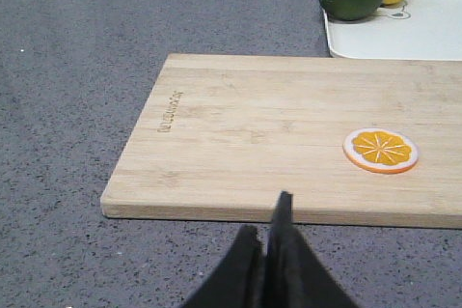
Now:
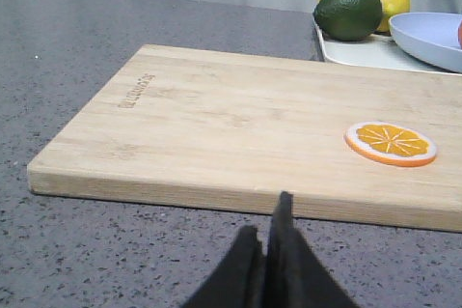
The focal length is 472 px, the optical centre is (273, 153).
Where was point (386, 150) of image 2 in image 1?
[375, 159]
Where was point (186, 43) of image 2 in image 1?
[204, 41]
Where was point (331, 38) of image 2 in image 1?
[337, 19]
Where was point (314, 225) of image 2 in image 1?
[318, 230]
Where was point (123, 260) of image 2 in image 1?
[180, 270]
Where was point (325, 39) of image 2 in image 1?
[331, 21]
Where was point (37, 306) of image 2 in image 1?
out of view
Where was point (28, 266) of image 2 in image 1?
[115, 280]
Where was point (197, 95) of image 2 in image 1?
[219, 111]
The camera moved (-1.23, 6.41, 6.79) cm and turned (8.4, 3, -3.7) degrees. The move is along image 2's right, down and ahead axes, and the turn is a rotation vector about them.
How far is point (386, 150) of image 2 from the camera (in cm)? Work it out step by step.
Match in image 1: (375, 159)
Lens distortion: small
Without the rotation = (375, 159) rotated by (-8.4, -3, 3.7) degrees = (348, 234)
Parallax in y = 234 - 150 = 84 px
Pixels from centre = 234 - 153 = 81 px
Depth = (focal length * move down - pixels from centre * move ahead) / parallax = (472 * 6.41 - 81 * 6.79) / 84 = (3025.52 - 549.99) / 84 = 2475.53 / 84 = 29.5 cm
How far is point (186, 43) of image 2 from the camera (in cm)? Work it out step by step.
Match in image 1: (204, 41)
Lens distortion: small
Without the rotation = (204, 41) rotated by (-8.4, -3, 3.7) degrees = (186, 107)
Parallax in y = 107 - 43 = 64 px
Pixels from centre = 107 - 153 = -46 px
Depth = (focal length * move down - pixels from centre * move ahead) / parallax = (472 * 6.41 - (-46) * 6.79) / 64 = (3025.52 - (-312.34)) / 64 = 3337.86 / 64 = 52.2 cm
